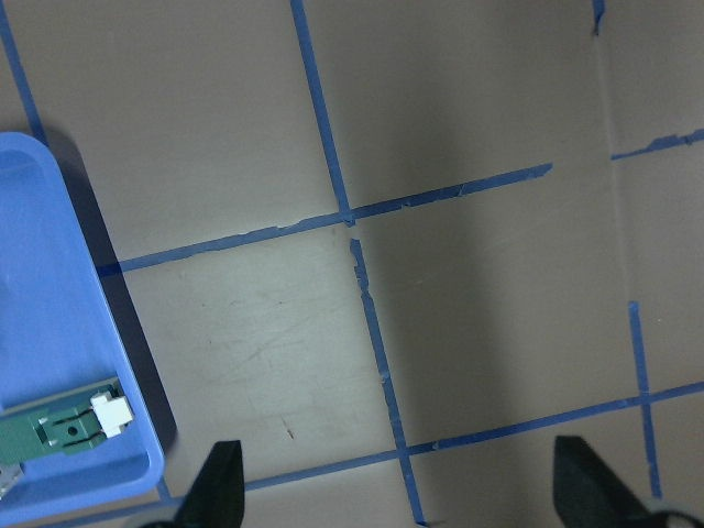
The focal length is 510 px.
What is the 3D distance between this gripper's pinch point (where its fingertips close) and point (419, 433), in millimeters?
361

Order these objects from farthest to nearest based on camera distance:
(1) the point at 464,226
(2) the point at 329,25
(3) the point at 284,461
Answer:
(3) the point at 284,461
(1) the point at 464,226
(2) the point at 329,25

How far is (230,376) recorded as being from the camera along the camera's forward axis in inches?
19.12

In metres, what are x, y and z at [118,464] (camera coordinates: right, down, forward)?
(-0.231, 0.194, 0.496)

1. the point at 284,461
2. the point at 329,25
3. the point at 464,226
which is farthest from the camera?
the point at 284,461

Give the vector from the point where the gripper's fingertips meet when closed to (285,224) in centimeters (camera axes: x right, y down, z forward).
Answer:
(-7.5, -9.4, 29.6)

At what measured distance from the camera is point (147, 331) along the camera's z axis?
0.474 m

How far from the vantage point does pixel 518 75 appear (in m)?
0.433

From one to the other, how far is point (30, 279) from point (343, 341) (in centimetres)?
29.0

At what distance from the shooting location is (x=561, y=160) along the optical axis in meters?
0.448

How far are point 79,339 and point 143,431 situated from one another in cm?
10.5

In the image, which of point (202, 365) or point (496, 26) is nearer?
point (496, 26)

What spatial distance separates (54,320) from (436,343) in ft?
1.164

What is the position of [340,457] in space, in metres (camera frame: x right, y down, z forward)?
(-0.014, 0.189, 0.505)

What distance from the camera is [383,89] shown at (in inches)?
17.07

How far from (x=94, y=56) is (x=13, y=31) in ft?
0.222

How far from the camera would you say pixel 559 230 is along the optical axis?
46.1 cm

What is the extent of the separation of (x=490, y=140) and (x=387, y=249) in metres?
0.130

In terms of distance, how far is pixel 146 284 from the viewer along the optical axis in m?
0.465

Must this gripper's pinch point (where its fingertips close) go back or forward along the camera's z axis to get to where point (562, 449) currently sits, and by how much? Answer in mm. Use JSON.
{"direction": "back", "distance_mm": 21}

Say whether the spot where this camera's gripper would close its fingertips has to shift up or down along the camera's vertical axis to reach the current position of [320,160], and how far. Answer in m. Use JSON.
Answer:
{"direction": "up", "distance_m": 0.150}

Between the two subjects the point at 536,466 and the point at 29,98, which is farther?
the point at 536,466

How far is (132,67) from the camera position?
426 millimetres

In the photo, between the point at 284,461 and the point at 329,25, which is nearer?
the point at 329,25

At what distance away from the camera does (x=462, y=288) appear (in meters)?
0.471

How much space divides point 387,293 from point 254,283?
12.2 cm

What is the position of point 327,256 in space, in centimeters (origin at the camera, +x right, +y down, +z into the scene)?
(-2.5, -0.8, 46.3)
